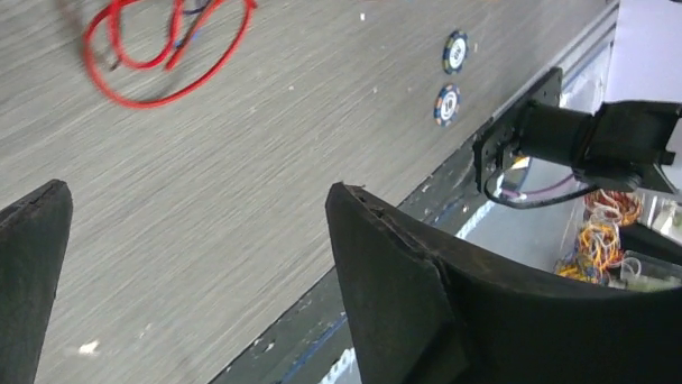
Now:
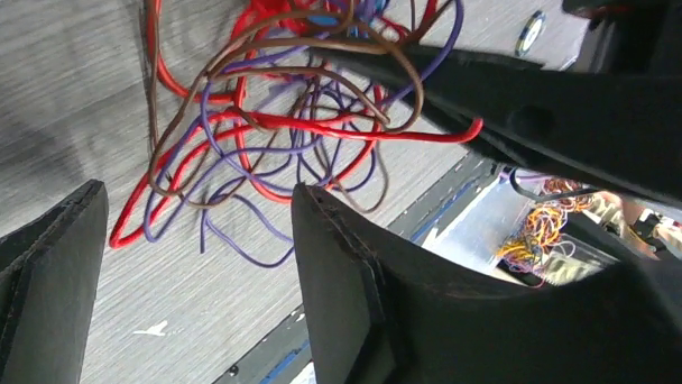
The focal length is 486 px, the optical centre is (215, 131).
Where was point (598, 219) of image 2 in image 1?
[663, 229]
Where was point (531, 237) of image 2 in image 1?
[583, 258]
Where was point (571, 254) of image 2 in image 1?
[639, 272]
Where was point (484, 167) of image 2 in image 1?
[465, 186]
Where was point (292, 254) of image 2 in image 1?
[227, 279]
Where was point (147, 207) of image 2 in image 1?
hidden
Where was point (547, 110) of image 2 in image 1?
moved
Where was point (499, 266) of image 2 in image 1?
hidden
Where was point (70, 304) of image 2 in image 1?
on the gripper
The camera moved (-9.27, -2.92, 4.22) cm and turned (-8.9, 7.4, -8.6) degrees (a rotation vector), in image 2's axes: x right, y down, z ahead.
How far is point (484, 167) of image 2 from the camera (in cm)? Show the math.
In image 1: (465, 186)
Lens distortion: small
Corrected for the turn = (465, 186) rotated by (8.9, -7.4, 8.6) degrees = (384, 139)
Shift in x = 384 − 484 = -100 px
Pixels from centre = 384 − 215 = 169 px
Depth = (focal length × move right − pixels from centre × move ahead) / shift = (486 × (-9.27) − 169 × 4.22) / (-100) = (-4505.22 − 713.18) / (-100) = -5218.4 / (-100) = 52.2 cm
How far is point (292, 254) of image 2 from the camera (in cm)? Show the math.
In image 1: (227, 279)
Lens distortion: small
Corrected for the turn = (227, 279) rotated by (8.9, -7.4, 8.6) degrees = (149, 196)
Shift in x = 149 − 292 = -143 px
Pixels from centre = 149 − 215 = -66 px
Depth = (focal length × move right − pixels from centre × move ahead) / shift = (486 × (-9.27) − (-66) × 4.22) / (-143) = (-4505.22 − (-278.52)) / (-143) = -4226.7 / (-143) = 29.6 cm
